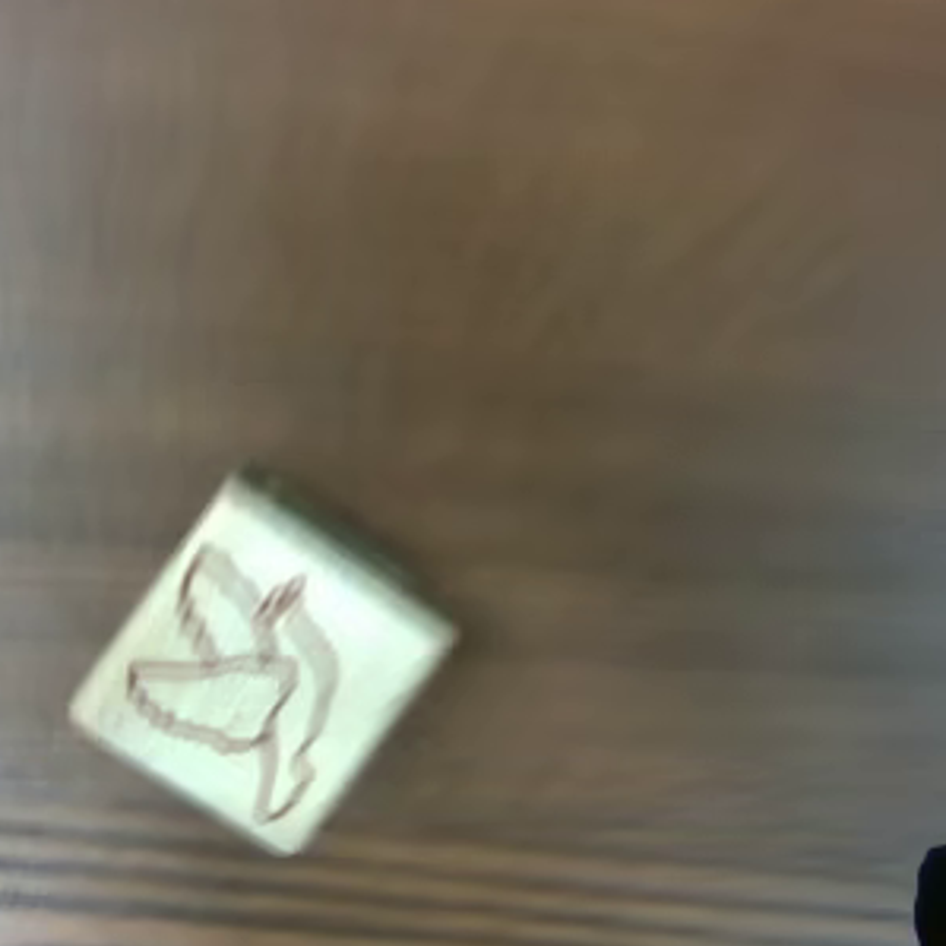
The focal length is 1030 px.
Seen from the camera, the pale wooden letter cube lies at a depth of 10.2 cm.
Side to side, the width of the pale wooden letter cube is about 2.7 cm.
